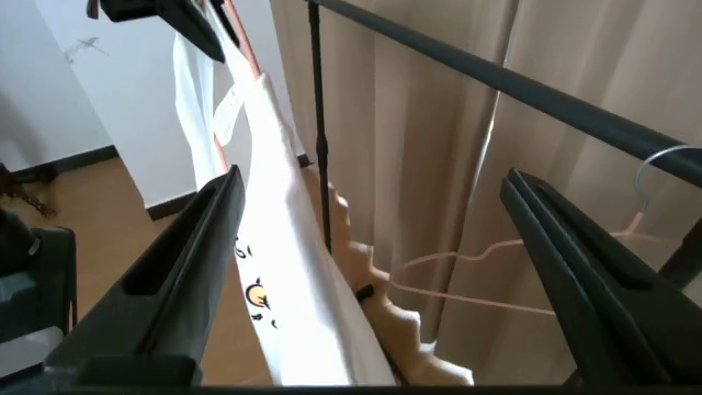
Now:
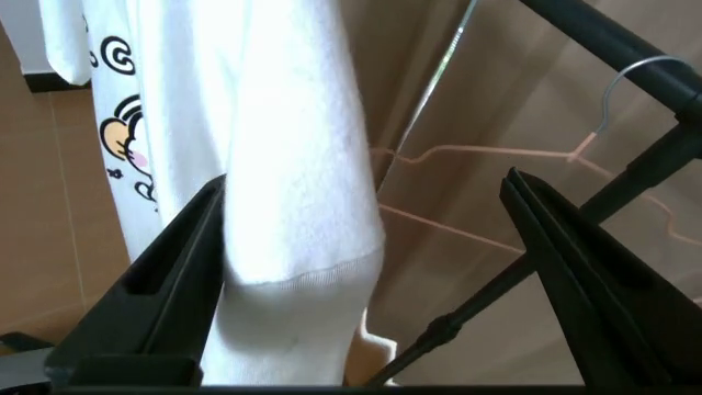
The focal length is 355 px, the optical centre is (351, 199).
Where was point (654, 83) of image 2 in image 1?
[680, 169]
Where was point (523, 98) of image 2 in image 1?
[579, 154]
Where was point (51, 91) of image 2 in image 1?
[164, 216]
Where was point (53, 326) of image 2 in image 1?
out of view
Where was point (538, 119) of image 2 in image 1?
[600, 171]
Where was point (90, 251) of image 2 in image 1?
[207, 353]
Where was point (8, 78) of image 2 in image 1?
[134, 213]
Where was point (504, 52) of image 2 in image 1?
[546, 116]
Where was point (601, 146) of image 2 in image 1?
[678, 189]
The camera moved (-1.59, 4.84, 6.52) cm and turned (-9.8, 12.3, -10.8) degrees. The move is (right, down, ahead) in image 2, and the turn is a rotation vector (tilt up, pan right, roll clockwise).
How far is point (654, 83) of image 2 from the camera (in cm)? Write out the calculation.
Same point in image 1: (680, 169)
Lens distortion: small
Without the rotation = (680, 169) rotated by (9.8, -12.3, 10.8) degrees = (569, 164)
Shift in x = 569 - 654 = -85 px
Pixels from centre = 569 - 351 = 218 px
Depth = (focal length * move right - pixels from centre * move ahead) / shift = (355 * (-1.59) - 218 * 6.52) / (-85) = (-564.45 - 1421.36) / (-85) = -1985.81 / (-85) = 23.4 cm
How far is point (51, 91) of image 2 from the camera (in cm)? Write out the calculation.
Same point in image 1: (164, 216)
Lens distortion: too large to triangulate
Depth: about 154.8 cm
